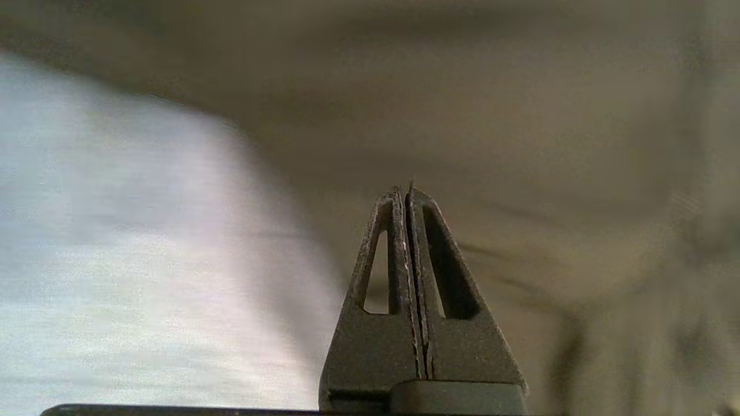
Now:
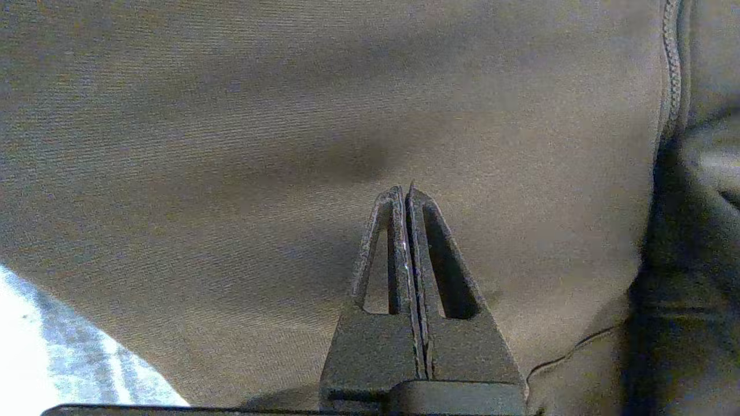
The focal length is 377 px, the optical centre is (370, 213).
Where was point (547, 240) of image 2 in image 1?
[585, 183]
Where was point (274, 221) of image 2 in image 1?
[398, 132]
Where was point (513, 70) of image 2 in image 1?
[565, 41]
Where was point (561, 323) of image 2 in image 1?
[595, 258]
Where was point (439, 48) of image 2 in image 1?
[513, 18]
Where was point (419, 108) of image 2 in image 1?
[499, 61]
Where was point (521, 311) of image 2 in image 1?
[565, 242]
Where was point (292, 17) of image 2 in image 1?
out of view
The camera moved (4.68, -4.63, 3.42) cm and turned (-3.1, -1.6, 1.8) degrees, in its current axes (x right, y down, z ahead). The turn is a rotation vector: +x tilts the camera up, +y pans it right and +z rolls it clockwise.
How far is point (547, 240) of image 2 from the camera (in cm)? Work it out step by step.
In image 1: (585, 183)
Lens distortion: small
With the camera's turn undone = (585, 183) rotated by (3.1, 1.6, -1.8) degrees = (599, 155)
Shift in y = 155 - 240 = -85 px
Pixels from centre = 155 - 213 = -58 px
Depth = (focal length * move down - pixels from centre * move ahead) / shift = (377 * (-4.63) - (-58) * 3.42) / (-85) = (-1745.51 - (-198.36)) / (-85) = -1547.15 / (-85) = 18.2 cm
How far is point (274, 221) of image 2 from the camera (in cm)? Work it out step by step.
In image 1: (398, 132)
Lens distortion: small
With the camera's turn undone = (398, 132) rotated by (3.1, 1.6, -1.8) degrees = (406, 109)
Shift in x = 406 - 274 = 132 px
Pixels from centre = 406 - 370 = 36 px
Depth = (focal length * move right - pixels from centre * move ahead) / shift = (377 * 4.68 - 36 * 3.42) / 132 = (1764.36 - 123.12) / 132 = 1641.24 / 132 = 12.4 cm
